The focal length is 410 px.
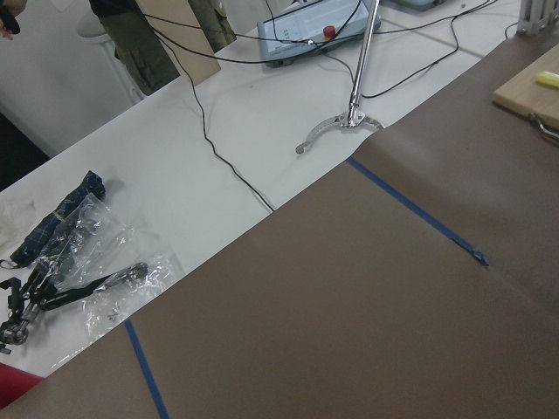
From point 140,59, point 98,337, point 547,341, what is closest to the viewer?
point 547,341

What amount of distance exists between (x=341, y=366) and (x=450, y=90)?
448mm

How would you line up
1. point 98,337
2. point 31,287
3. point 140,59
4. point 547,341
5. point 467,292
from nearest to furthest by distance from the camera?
point 547,341
point 467,292
point 98,337
point 31,287
point 140,59

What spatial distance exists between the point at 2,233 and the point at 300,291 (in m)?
0.813

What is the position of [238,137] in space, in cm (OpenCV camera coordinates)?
(-9.2, -16.3, 89.1)

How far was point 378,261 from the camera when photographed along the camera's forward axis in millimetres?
501

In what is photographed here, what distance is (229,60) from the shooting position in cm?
109.1

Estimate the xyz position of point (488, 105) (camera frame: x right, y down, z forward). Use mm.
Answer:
(303, -155, 589)

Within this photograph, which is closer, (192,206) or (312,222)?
(312,222)

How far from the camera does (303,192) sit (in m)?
0.601

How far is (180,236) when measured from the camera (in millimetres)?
772

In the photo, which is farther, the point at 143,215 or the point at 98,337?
the point at 143,215

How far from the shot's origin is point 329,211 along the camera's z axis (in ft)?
1.863

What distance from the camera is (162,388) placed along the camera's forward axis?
0.492 metres

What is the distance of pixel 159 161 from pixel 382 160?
544 mm

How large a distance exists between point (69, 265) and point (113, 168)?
28.4cm

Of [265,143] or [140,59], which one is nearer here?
[265,143]

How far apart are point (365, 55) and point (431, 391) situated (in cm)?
68.5

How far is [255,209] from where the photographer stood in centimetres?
75.4

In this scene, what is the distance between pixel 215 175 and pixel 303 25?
0.471 metres

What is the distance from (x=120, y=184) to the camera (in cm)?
92.2

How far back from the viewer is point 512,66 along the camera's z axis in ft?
2.007

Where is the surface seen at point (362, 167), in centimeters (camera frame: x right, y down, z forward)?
(12.2, -6.5, 59.5)
